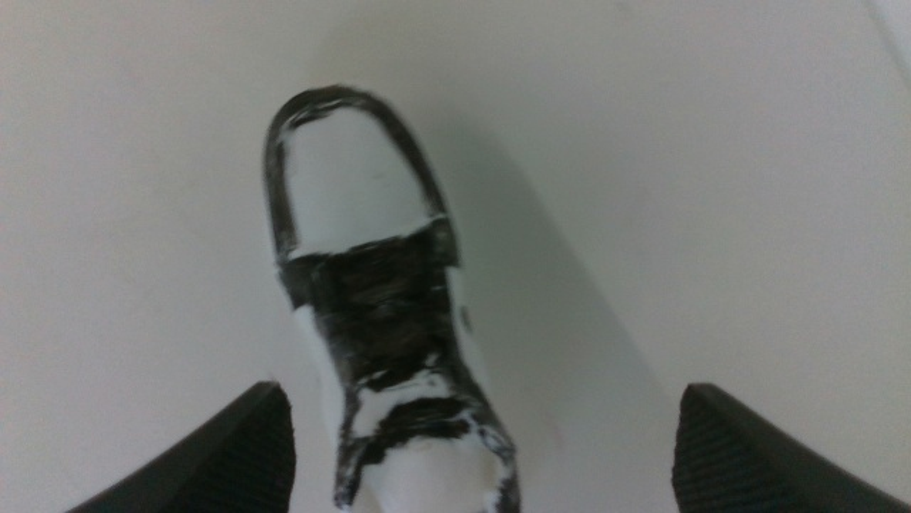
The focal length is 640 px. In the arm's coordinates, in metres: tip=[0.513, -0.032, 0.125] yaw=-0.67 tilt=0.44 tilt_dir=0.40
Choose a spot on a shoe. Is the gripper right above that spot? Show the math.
Shoe: pixel (362, 225)
Spot straight below the gripper: (439, 393)
Offset right in the image ~ -0.019 m
Offset up in the image ~ 0.043 m
Image right, in the arm's axes = (cos(yaw), sin(yaw)) = (cos(-0.67), sin(-0.67)) = (0.784, -0.621)
Image up, in the arm's axes = (-sin(yaw), cos(yaw)) = (0.621, 0.784)
Move = offset right * image right + offset up * image up = -0.019 * (0.784, -0.621) + 0.043 * (0.621, 0.784) = (0.012, 0.046) m
Target = tip + move = (0.513, -0.032) + (0.012, 0.046) = (0.525, 0.014) m
Length of the move = sqrt(0.012**2 + 0.046**2) = 0.048 m
Lined up (within 0.02 m)? 0.048 >= 0.02, so no
